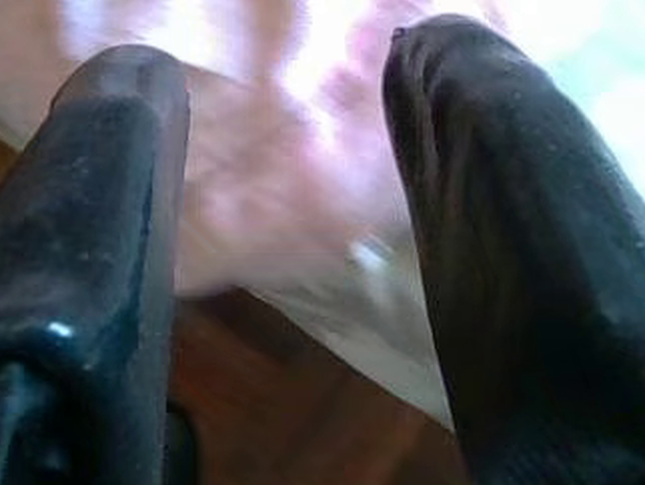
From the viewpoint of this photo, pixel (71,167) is 64 mm away.
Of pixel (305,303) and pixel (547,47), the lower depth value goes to pixel (547,47).
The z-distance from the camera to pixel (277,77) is 269 mm.
